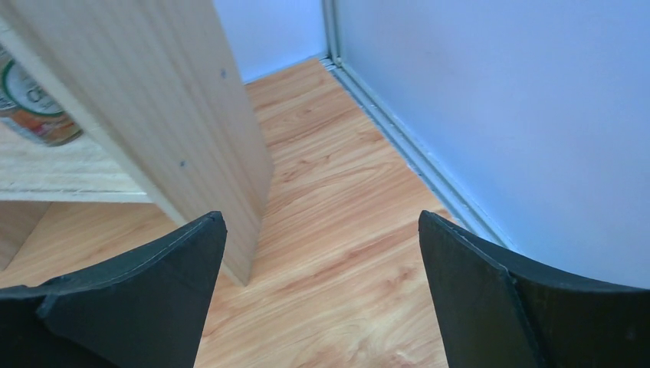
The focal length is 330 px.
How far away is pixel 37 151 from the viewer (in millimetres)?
309

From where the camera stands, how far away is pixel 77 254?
492mm

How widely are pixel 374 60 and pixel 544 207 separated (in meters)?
0.37

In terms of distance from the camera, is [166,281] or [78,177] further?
[78,177]

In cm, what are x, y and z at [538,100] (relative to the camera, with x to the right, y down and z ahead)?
(20.9, -7.8, 31.4)

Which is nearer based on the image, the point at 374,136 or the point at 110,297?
the point at 110,297

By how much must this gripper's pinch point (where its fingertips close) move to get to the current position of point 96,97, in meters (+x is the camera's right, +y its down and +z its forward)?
(-0.127, -0.068, 0.043)

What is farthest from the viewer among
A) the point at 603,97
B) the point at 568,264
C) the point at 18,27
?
the point at 568,264

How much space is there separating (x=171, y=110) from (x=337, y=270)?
0.28m

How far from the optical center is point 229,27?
0.63 meters

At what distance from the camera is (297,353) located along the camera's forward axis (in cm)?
37.2

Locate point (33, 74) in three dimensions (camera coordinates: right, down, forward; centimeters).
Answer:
(-14.9, -5.5, 16.8)

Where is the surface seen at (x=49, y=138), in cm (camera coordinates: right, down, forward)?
(-25.1, -4.0, 30.0)

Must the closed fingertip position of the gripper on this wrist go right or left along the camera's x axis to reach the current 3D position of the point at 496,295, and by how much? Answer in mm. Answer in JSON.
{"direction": "right", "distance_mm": 50}

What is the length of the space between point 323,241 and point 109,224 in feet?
1.14

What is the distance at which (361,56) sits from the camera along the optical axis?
0.64 meters

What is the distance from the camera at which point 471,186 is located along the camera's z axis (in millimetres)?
475

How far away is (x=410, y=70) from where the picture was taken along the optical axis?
49.7 cm

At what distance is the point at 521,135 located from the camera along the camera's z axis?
351 mm

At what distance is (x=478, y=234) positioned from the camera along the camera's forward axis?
0.44 metres

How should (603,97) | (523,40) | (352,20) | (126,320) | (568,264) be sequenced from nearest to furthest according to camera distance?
(126,320)
(603,97)
(523,40)
(568,264)
(352,20)

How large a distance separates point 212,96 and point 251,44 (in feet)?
1.29

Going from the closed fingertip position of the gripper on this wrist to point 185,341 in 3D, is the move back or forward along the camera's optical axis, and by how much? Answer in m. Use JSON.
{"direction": "back", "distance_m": 0.042}

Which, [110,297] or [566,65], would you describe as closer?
[110,297]

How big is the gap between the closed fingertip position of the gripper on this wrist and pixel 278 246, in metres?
0.32

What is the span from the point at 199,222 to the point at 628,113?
313 millimetres

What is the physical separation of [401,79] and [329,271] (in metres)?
0.32
